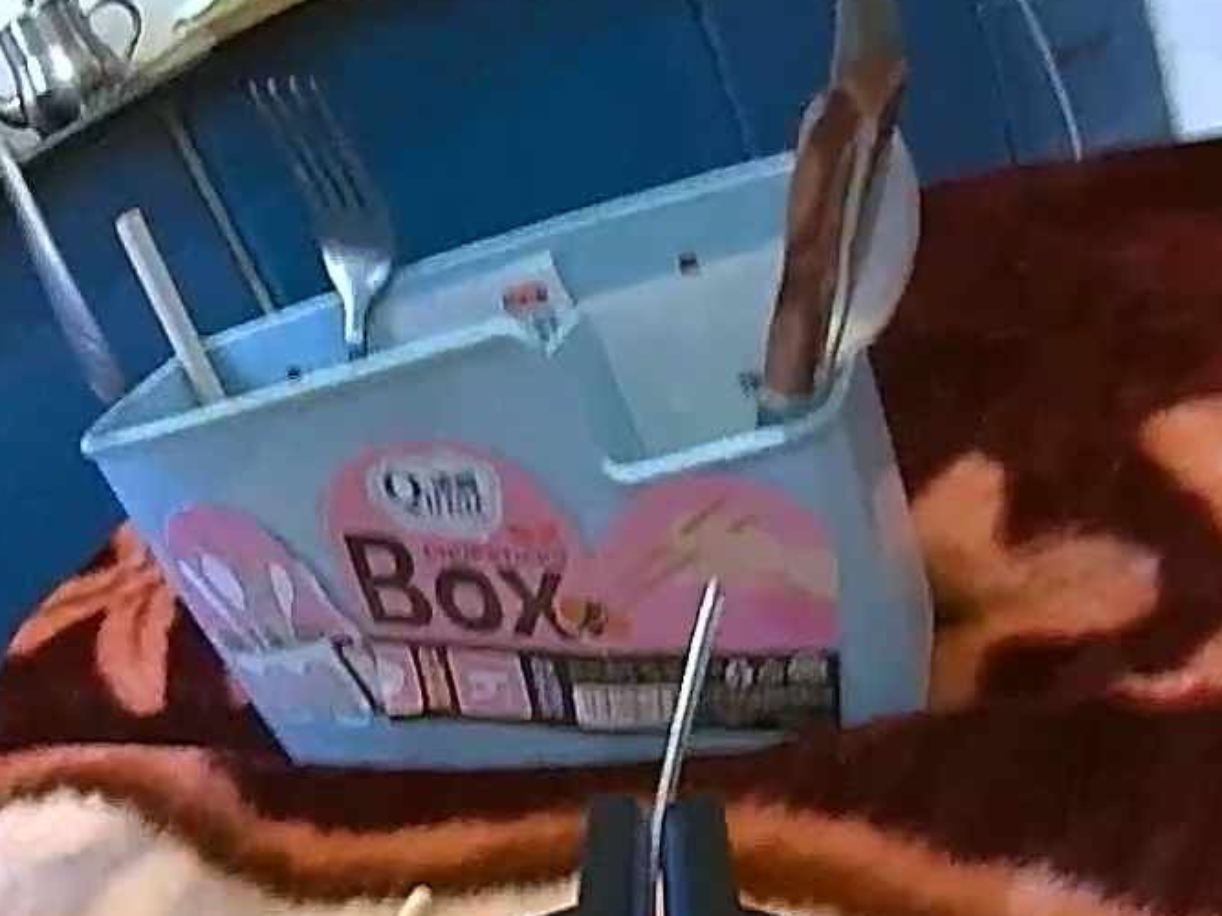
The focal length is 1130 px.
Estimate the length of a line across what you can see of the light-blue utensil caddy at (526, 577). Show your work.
Real size ≈ 13.0 cm
Edges: (433, 258), (580, 763)
Size in pixels = √((580 − 433)² + (763 − 258)²) = 526 px
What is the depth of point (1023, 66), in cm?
120.7
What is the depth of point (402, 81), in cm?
81.9
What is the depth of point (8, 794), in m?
0.353
